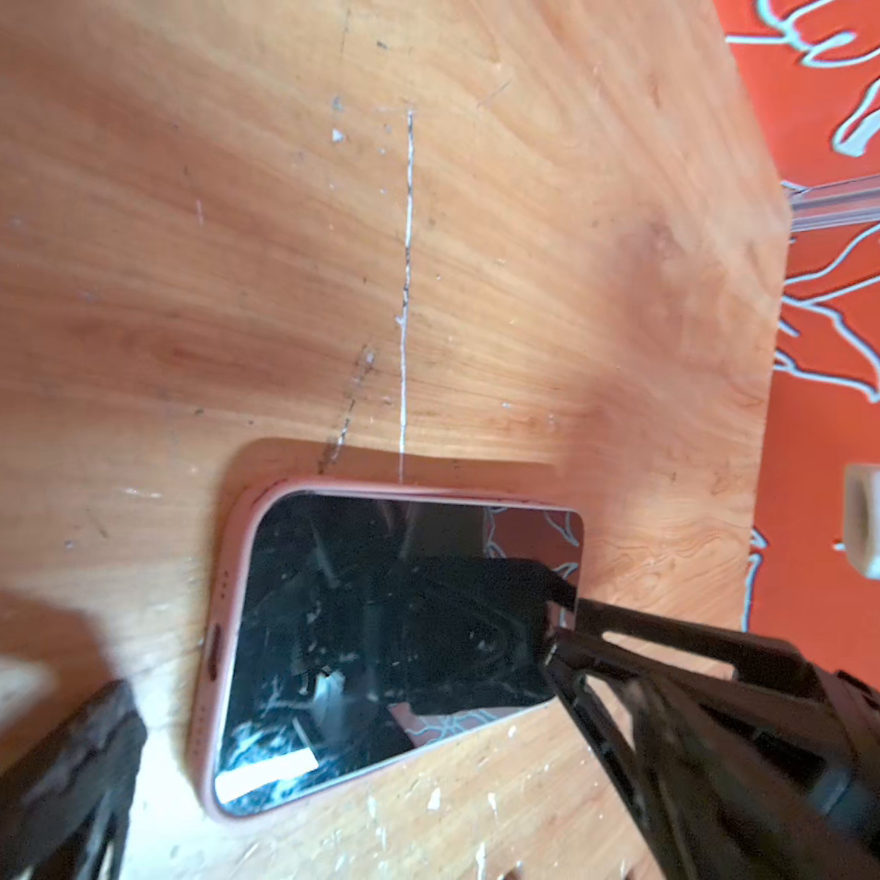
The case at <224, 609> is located 4 cm from the end effector's fingertips.
